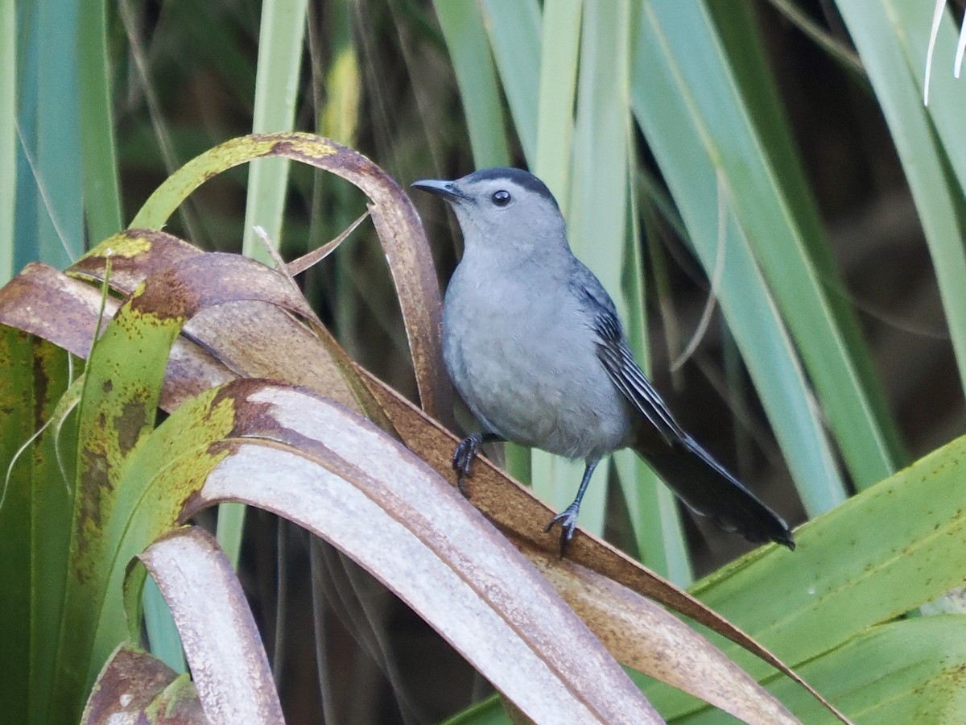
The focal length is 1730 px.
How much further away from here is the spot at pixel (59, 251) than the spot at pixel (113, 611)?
Around 9.8 centimetres
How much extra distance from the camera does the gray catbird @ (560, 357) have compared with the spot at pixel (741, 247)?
Around 11.6 centimetres
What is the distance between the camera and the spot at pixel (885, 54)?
Around 51.6 centimetres
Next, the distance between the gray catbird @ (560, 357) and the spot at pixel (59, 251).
Around 19.9 centimetres
